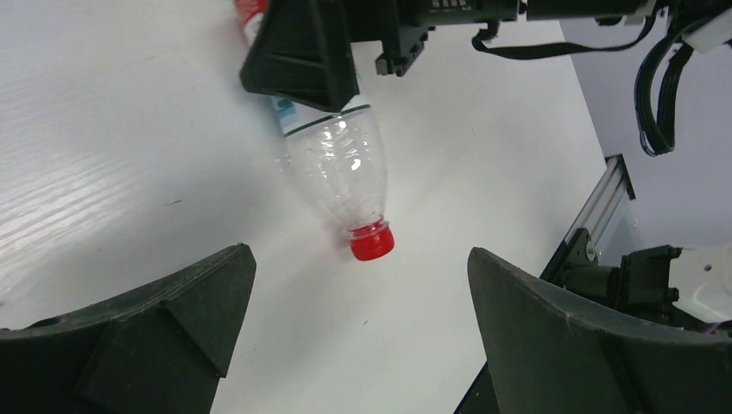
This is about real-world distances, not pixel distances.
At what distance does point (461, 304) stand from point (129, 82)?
0.333 metres

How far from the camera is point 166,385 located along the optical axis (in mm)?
89

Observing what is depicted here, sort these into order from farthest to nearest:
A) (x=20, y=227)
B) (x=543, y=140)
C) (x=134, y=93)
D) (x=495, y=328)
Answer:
(x=543, y=140) → (x=134, y=93) → (x=20, y=227) → (x=495, y=328)

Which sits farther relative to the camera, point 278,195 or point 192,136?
point 278,195

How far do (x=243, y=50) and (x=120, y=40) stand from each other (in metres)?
0.074

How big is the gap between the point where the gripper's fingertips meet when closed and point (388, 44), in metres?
0.112

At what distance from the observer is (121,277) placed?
0.683 feet

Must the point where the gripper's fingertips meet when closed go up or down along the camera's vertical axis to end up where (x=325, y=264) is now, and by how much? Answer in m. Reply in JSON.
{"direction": "down", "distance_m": 0.024}

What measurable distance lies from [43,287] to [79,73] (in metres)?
0.115

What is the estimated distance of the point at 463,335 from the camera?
381mm

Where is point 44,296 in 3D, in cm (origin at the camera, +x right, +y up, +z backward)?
(-16.6, -4.3, -18.8)

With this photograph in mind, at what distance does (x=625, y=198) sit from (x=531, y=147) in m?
0.323

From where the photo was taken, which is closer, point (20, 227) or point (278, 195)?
point (20, 227)

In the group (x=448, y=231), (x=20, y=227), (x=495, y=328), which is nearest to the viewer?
(x=495, y=328)

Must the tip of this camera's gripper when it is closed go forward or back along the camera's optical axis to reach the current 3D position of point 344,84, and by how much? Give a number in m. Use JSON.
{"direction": "forward", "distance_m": 0.042}

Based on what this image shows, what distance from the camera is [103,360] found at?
0.068 m

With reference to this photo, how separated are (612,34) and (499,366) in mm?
658

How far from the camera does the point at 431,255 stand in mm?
360

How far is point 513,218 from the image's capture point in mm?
450

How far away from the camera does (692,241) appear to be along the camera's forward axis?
2.222ft

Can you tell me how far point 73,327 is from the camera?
68 millimetres

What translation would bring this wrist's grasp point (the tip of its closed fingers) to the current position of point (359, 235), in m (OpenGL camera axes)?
(-0.004, -0.002, -0.141)

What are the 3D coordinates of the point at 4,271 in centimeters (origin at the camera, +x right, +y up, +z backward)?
(-17.8, -2.9, -18.0)

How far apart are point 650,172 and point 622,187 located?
5.1cm

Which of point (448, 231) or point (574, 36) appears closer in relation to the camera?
point (448, 231)

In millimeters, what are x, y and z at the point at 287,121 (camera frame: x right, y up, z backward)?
(-58, 63, -260)

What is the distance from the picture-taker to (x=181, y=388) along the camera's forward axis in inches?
3.75
